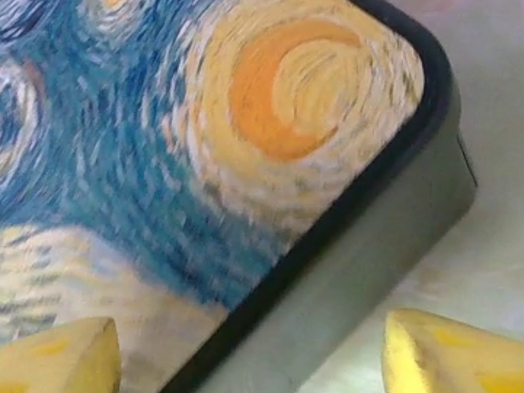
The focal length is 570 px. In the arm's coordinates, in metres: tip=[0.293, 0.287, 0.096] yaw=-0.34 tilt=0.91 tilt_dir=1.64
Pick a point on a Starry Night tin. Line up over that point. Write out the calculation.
Starry Night tin: at (72, 92)
Where the gripper would land: (250, 340)
Offset right in the image ≈ -0.038 m
Offset up in the image ≈ 0.051 m
Image right, in the arm's axes = (cos(yaw), sin(yaw)) = (cos(-0.34), sin(-0.34)) = (0.943, -0.333)
Image up, in the arm's axes = (-sin(yaw), cos(yaw)) = (0.333, 0.943)
Move = offset right · image right + offset up · image up = -0.038 · (0.943, -0.333) + 0.051 · (0.333, 0.943) = (-0.019, 0.061) m
Target = tip + move = (0.293, 0.287) + (-0.019, 0.061) = (0.274, 0.348) m
Length of the move = √((-0.019)² + 0.061²) = 0.064 m
Lined up before moving (within 0.02 m)? 0.064 ≥ 0.02, so no
